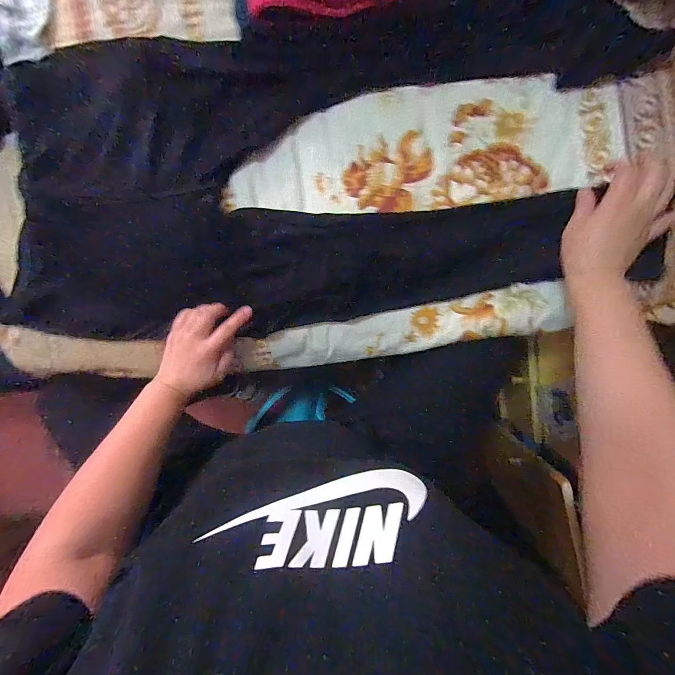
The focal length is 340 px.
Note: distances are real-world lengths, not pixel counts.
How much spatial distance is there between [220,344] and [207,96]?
1.004ft

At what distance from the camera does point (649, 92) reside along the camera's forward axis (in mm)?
397

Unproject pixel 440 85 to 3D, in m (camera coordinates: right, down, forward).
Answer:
(0.125, -0.310, 0.414)

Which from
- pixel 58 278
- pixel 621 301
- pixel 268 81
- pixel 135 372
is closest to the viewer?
pixel 621 301

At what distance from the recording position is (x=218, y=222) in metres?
0.443

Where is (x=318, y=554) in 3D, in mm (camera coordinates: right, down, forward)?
(-13, 137, 216)

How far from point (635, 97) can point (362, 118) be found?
315mm

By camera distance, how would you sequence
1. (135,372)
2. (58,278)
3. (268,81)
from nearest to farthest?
(268,81) < (58,278) < (135,372)

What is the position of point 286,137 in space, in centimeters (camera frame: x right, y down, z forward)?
(-6.8, -26.1, 43.7)

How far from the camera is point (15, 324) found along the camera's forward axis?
475 millimetres

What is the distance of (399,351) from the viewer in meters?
0.482

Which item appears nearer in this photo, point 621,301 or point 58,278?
point 621,301

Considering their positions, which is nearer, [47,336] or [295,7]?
[295,7]

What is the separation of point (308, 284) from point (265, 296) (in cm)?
6.2

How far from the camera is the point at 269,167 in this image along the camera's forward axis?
439 millimetres

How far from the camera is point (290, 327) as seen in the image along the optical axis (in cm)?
47.6

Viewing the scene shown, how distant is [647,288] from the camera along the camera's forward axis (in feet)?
1.459

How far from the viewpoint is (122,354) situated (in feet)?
1.678

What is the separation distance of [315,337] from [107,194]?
1.124 feet

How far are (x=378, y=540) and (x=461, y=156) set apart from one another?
0.427 metres

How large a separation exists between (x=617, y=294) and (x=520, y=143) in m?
0.215

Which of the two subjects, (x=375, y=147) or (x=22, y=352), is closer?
(x=375, y=147)

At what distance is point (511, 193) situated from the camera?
42.5 centimetres
